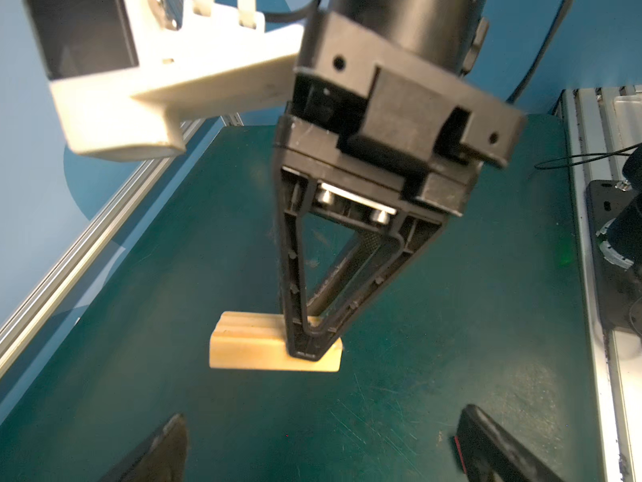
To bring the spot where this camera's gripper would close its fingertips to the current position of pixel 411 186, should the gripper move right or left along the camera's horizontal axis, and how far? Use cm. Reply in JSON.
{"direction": "right", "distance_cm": 3.4}

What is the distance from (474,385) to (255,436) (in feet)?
0.817

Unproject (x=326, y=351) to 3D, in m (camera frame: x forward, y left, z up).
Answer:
(0.126, -0.003, -0.050)

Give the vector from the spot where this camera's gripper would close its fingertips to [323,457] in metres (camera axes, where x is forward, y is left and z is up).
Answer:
(0.178, -0.004, -0.154)

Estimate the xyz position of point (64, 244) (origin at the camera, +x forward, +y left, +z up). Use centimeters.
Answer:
(45.6, 43.4, -0.7)

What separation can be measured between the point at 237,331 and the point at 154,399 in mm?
325

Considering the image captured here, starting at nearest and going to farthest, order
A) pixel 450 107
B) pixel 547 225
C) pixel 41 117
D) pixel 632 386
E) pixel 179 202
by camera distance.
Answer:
pixel 450 107 → pixel 632 386 → pixel 547 225 → pixel 41 117 → pixel 179 202

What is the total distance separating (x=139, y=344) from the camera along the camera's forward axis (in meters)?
0.403

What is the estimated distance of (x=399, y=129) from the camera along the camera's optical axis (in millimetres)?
84

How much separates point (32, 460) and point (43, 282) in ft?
0.759

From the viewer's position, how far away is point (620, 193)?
0.358 meters

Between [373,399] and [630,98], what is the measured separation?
0.596 meters

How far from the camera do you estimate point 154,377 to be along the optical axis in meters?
0.365

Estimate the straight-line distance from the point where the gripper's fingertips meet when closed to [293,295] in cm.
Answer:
5.0

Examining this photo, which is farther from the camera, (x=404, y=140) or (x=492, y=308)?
(x=492, y=308)

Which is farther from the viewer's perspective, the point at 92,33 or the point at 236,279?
the point at 236,279

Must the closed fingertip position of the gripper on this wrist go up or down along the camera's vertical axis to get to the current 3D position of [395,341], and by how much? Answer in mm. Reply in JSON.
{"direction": "down", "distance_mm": 55}

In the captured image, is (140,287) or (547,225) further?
(140,287)

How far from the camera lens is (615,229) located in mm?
304

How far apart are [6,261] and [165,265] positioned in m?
0.206

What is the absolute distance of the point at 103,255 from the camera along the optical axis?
0.495 meters

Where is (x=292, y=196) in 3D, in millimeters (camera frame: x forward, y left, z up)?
(100, 11, 14)

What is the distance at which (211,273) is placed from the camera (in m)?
0.451

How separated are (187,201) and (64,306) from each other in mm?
267

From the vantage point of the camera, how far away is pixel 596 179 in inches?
15.20

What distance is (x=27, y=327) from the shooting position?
1.253 ft

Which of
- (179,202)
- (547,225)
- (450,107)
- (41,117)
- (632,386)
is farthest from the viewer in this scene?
(179,202)
